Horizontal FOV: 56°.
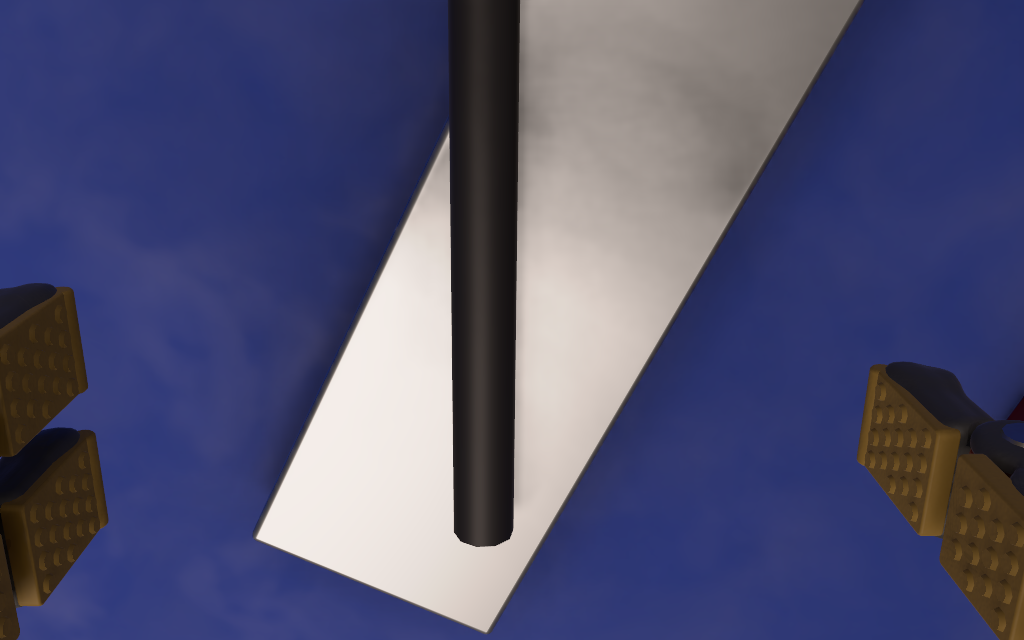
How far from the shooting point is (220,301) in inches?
10.78

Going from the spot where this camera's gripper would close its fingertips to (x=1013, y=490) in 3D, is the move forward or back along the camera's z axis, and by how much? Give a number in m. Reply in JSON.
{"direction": "back", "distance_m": 0.043}

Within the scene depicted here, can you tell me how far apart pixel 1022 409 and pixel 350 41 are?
216 millimetres

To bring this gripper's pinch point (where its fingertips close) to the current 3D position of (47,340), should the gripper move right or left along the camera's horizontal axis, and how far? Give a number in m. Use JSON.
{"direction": "left", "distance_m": 0.066}

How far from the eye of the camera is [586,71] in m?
0.229

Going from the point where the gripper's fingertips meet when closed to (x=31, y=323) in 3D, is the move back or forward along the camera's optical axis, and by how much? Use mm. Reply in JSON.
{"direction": "back", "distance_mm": 23}

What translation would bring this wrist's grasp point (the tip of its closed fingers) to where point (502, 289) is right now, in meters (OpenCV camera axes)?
(0.003, -0.022, 0.064)

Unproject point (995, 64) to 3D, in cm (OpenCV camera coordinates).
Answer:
(12.6, -6.7, 25.3)

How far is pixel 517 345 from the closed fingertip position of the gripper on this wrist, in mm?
85

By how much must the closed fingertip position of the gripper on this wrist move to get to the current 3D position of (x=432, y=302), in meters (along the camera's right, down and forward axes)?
(-0.015, -0.020, 0.080)

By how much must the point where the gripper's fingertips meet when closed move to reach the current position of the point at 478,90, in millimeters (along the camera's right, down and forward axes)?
(-2, -66, 46)

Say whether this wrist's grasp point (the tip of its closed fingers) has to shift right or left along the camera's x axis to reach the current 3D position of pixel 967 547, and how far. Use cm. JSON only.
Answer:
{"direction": "right", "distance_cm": 6.7}

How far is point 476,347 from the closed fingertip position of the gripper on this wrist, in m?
0.068

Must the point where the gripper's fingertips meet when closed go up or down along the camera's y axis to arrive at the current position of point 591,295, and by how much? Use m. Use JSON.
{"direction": "up", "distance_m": 0.021}

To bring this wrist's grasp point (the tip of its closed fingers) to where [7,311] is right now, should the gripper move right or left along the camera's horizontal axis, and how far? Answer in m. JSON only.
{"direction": "left", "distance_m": 0.070}

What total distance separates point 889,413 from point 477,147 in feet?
0.352

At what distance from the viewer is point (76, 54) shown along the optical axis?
25.1cm

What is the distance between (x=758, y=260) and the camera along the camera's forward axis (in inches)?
10.66

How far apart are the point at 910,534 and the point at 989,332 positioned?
6.8 cm

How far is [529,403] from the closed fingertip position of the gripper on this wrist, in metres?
0.090
